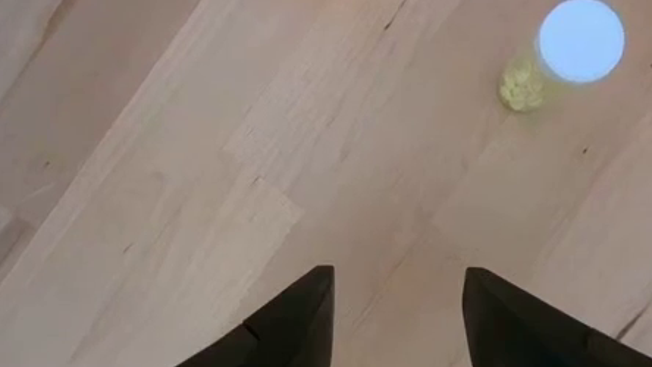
[INFO] estimated width of the white cap @ (582, 37) (centimetres): 2.6
[INFO] range to the white cap @ (582, 37) (centimetres): 14.7
